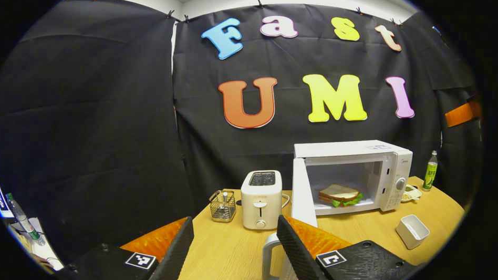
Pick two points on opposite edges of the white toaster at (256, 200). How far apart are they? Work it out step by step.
Real size ≈ 11.2 cm
Endpoints: (240, 200), (282, 200)
Apparent size = 282 - 240 = 42 px
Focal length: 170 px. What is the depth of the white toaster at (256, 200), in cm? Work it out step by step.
Distance from the camera = focal length × real size / apparent size = 170 × 11.2 / 42 = 45.3 cm
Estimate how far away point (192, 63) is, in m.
0.801
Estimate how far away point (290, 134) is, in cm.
79.0
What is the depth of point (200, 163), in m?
0.864
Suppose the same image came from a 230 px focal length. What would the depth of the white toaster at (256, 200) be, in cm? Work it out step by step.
Distance from the camera = focal length × real size / apparent size = 230 × 11.2 / 42 = 61.3 cm
